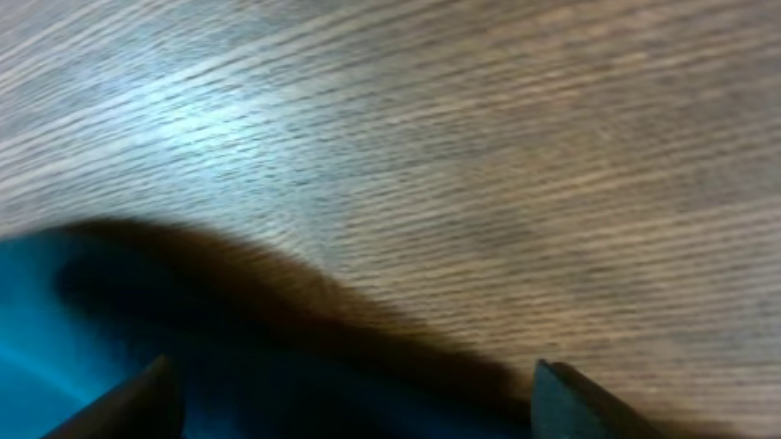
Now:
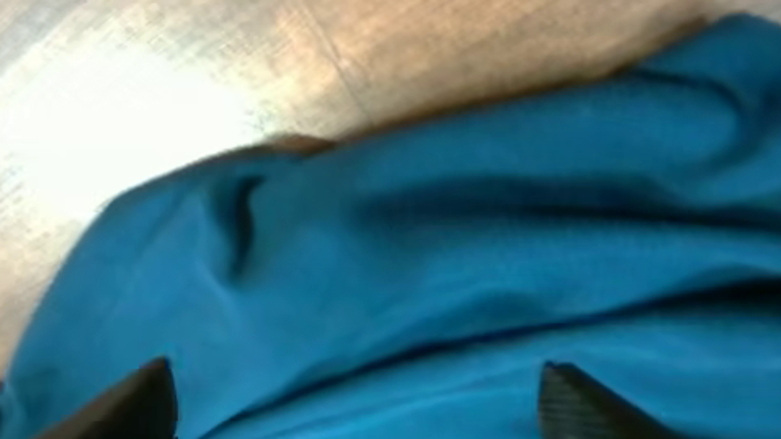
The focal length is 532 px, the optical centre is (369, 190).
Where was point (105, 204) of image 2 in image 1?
hidden
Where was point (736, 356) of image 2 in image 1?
out of view
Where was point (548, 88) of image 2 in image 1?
hidden
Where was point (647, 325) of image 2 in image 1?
out of view
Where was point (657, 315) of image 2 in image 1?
out of view
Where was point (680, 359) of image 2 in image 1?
out of view
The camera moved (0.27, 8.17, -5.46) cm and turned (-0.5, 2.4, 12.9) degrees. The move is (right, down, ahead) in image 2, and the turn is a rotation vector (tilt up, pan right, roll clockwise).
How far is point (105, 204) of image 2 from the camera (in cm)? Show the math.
In image 1: hidden, so can't triangulate
Depth by eye ~ 26.0 cm
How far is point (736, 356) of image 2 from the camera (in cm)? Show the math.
In image 1: out of view, so can't triangulate
Depth by eye ~ 19.0 cm
